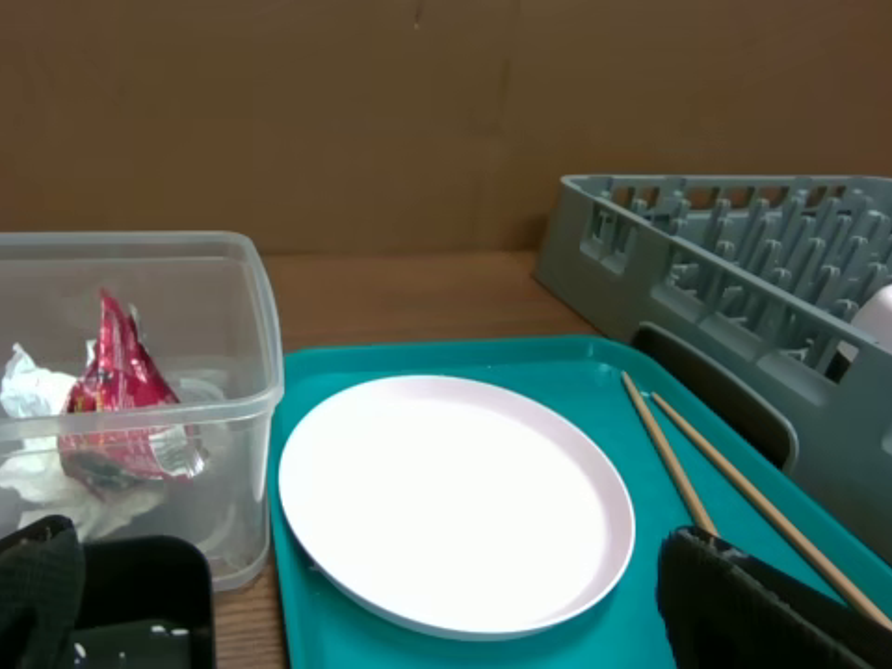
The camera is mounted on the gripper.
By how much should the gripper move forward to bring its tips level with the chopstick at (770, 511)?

About 19 centimetres

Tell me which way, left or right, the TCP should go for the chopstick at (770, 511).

Right

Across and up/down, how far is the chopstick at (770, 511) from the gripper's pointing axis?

Right 23 centimetres, then down 17 centimetres

